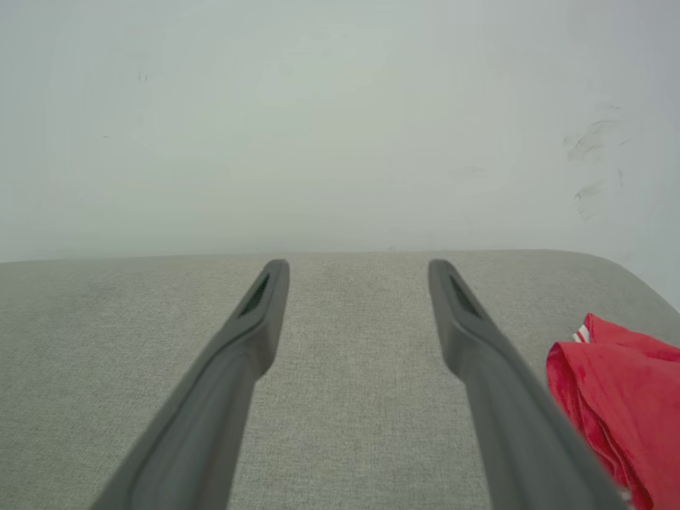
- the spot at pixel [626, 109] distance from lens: 0.537 metres
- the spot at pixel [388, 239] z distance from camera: 0.687 metres
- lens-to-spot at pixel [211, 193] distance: 0.671 metres
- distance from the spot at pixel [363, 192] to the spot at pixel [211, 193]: 0.285 metres
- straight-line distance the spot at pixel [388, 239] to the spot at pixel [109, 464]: 0.535 metres
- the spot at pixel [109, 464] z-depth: 0.258 metres
